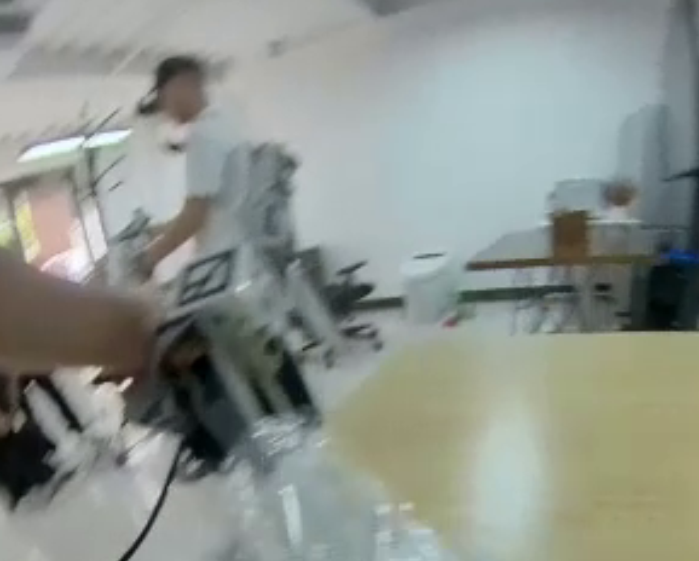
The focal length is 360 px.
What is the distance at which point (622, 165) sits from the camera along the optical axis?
7.708ft

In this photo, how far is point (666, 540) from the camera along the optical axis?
0.358 feet

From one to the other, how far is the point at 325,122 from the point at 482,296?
217.3 cm

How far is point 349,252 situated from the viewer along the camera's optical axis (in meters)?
3.71

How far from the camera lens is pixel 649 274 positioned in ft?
5.84

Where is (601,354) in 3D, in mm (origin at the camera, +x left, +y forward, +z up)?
(-281, 346, -71)

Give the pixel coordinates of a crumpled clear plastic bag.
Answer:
[301, 521]

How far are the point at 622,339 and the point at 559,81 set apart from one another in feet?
9.98

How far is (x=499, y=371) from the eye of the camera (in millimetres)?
378

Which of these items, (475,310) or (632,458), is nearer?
(632,458)

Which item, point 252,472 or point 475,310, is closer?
point 252,472

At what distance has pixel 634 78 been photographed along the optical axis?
227.9 cm

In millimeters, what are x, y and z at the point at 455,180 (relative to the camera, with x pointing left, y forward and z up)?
(-838, 3139, 876)

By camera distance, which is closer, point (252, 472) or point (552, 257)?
point (252, 472)

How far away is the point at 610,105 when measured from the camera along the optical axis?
240.8 centimetres

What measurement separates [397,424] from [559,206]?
7.115 feet

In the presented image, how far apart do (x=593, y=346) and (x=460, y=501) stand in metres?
0.29

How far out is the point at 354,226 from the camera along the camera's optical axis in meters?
3.65
